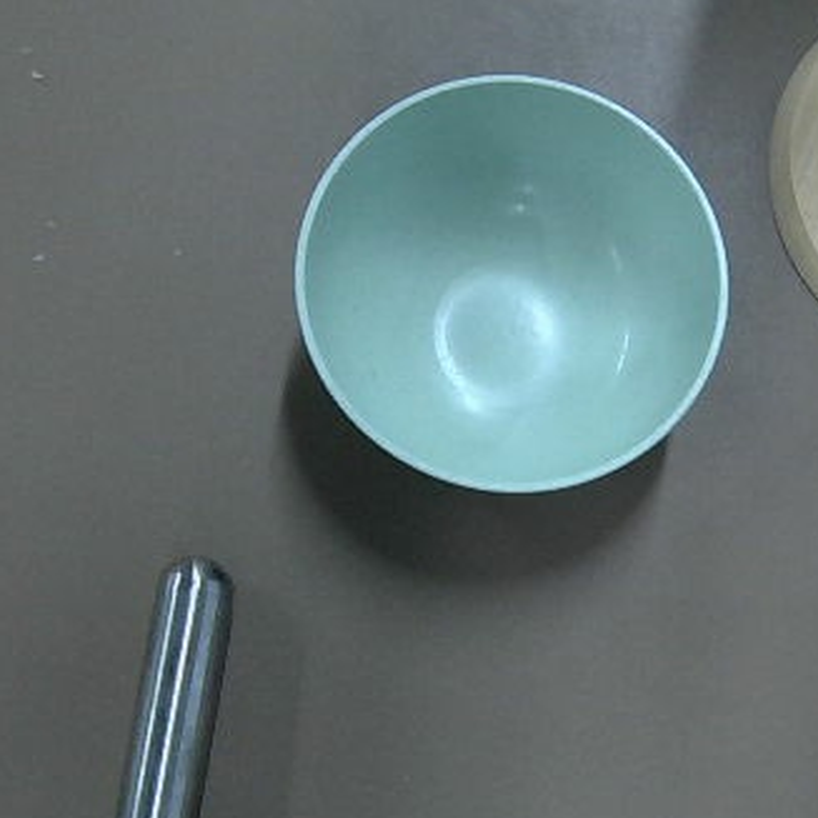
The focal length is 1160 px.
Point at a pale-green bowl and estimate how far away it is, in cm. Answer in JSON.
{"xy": [514, 266], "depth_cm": 40.3}
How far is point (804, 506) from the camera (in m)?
0.413
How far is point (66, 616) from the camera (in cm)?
38.6
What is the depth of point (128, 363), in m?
0.399
